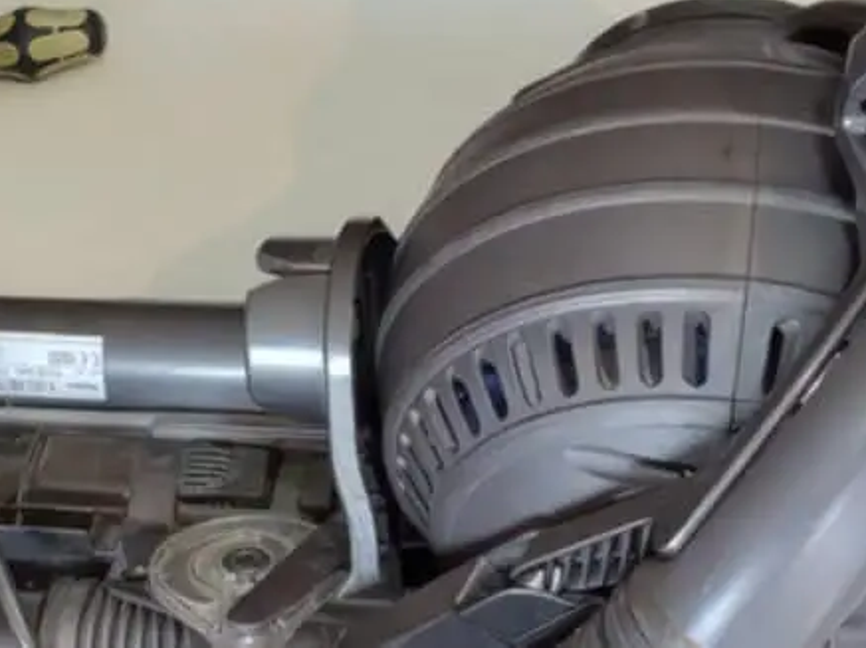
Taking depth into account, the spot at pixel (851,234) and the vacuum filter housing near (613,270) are 8.0 cm apart.
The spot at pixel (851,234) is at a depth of 113.3 cm.
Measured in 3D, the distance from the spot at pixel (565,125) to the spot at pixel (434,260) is 6.6 cm.
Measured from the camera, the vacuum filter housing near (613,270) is 114.3 cm away.
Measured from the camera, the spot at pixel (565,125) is 118.1 cm away.
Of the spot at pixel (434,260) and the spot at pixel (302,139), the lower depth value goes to the spot at pixel (434,260).
